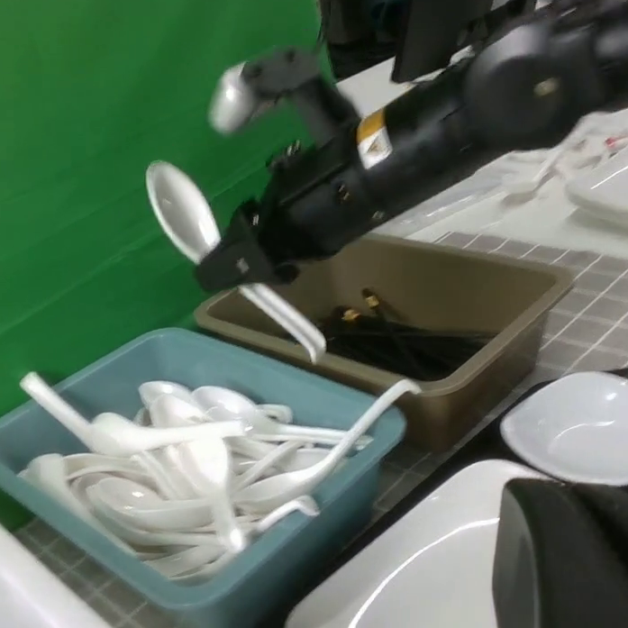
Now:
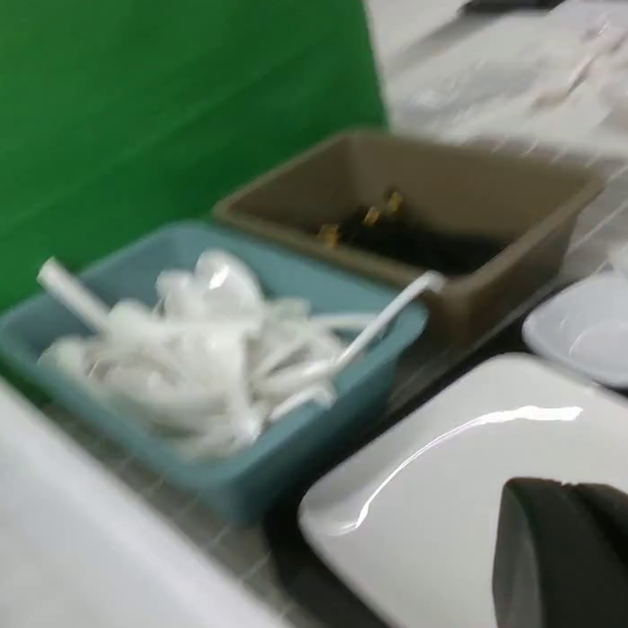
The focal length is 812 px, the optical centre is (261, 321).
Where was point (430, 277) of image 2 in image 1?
[407, 382]
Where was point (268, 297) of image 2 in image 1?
[250, 404]
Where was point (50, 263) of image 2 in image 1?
[32, 374]
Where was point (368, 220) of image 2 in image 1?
[346, 323]
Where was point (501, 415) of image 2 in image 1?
[485, 520]
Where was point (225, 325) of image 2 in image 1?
[209, 434]
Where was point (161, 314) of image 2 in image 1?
[144, 422]
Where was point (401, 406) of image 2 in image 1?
[385, 513]
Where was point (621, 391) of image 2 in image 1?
hidden
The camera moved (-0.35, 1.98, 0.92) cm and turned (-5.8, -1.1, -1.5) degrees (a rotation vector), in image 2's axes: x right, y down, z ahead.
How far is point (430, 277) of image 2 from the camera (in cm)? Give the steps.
Same point in image 1: (407, 382)
Lens distortion: small
Without the rotation = (407, 382) rotated by (5.8, 1.1, 1.5) degrees = (422, 304)
Disparity in y = 304 - 277 = 27 px
Pixels from centre = 304 - 321 = -17 px
Depth = (focal length · move down - pixels from centre · move ahead) / disparity = (812 · 1.98 - (-17) · 0.92) / 27 = (1607.76 - (-15.64)) / 27 = 1623.4 / 27 = 60.1 cm
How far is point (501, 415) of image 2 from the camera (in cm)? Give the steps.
Same point in image 1: (485, 520)
Lens distortion: small
Without the rotation = (485, 520) rotated by (5.8, 1.1, 1.5) degrees = (493, 441)
Disparity in y = 441 - 415 = 26 px
Pixels from centre = 441 - 321 = 120 px
Depth = (focal length · move down - pixels from centre · move ahead) / disparity = (812 · 1.98 - 120 · 0.92) / 26 = (1607.76 - 110.4) / 26 = 1497.36 / 26 = 57.6 cm
